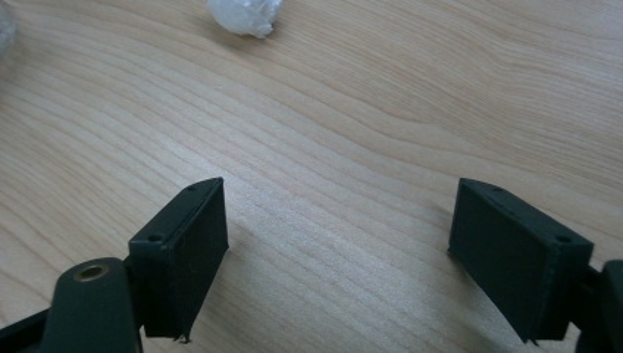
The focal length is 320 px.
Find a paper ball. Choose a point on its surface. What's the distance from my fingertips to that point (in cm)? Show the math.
Where the fingertips would meet: at (336, 194), depth: about 11.2 cm
Paper ball: at (244, 16), depth: about 13.4 cm
Forward = object depth - fingertip depth = 13.4 - 11.2 = 2.2 cm
Right of the fingertips: about -3.7 cm
Down from the fingertips: about -7.4 cm
Distance = sqrt(forward^2 + right^2 + down^2) = sqrt(2.2^2 + (-3.7)^2 + (-7.4)^2) = 8.6 cm
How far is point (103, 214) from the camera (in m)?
0.117
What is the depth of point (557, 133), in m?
0.125
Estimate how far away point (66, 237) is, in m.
0.114
